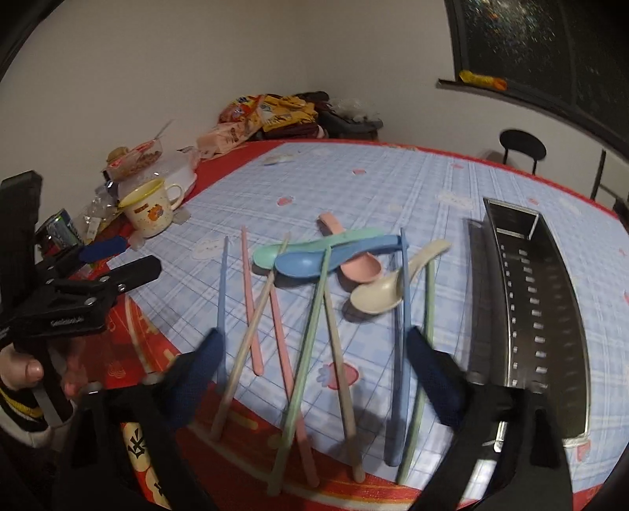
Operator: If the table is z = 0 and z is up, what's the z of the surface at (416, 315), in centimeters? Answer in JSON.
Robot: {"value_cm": 0}
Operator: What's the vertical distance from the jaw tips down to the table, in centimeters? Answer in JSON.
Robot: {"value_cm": 7}
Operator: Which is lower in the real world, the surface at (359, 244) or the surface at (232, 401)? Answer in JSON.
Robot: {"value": "surface at (232, 401)"}
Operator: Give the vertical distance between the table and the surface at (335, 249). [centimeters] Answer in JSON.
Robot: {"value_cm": 2}
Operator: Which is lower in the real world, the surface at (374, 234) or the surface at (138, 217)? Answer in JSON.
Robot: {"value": "surface at (374, 234)"}
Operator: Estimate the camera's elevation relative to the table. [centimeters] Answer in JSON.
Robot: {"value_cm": 18}
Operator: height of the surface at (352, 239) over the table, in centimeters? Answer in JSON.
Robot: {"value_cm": 2}
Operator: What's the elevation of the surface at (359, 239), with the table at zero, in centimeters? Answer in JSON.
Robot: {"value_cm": 2}
